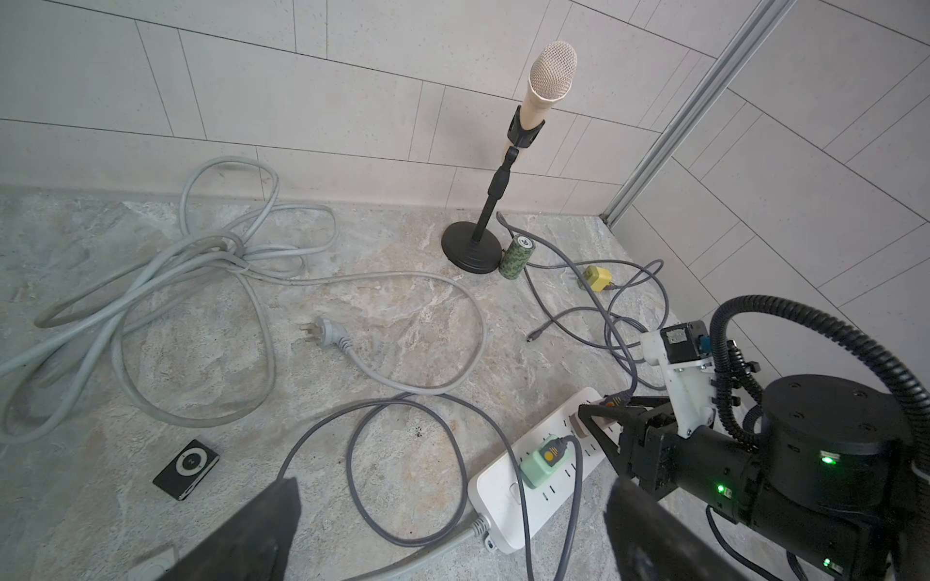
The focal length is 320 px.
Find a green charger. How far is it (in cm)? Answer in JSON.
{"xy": [540, 465], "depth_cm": 31.5}
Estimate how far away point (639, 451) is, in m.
0.304
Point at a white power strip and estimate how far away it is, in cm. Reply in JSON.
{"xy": [492, 487], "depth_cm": 33.3}
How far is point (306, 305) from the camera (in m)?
0.422
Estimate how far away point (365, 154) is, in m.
0.542
